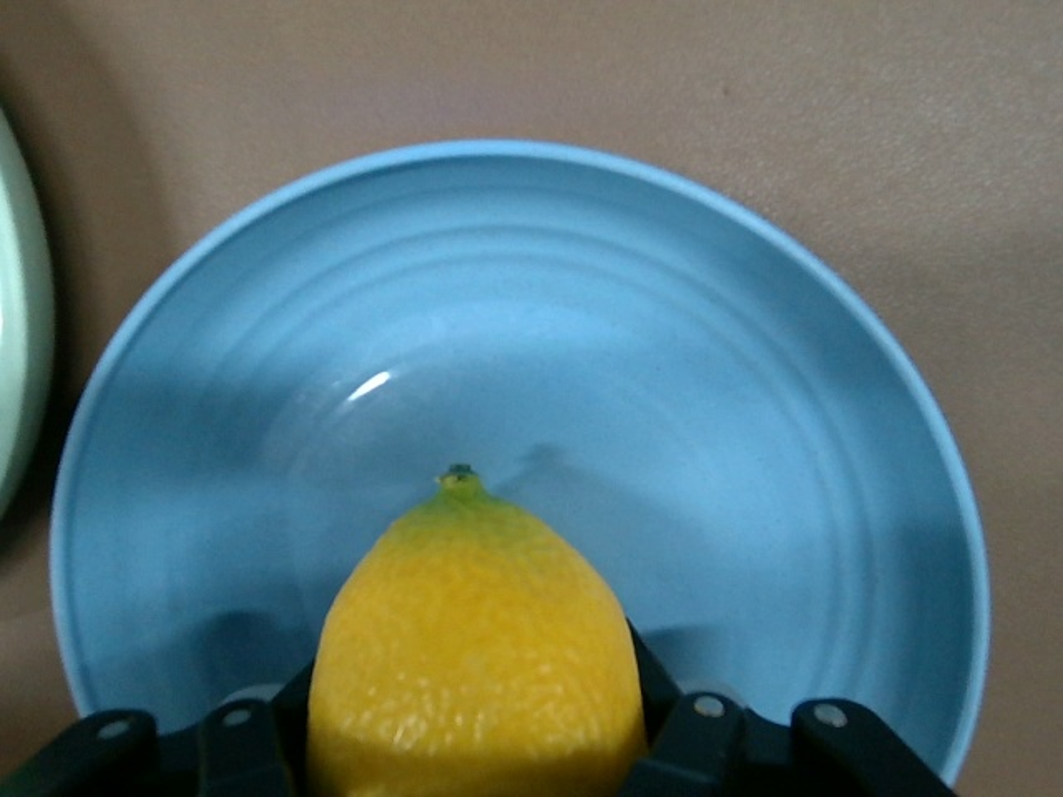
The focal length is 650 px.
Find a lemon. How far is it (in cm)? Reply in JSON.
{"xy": [477, 673], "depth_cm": 9.5}
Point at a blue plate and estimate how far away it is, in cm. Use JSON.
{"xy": [562, 319], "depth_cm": 14.7}
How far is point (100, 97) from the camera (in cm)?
15.5
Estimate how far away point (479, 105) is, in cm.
14.4
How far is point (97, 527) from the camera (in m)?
0.148
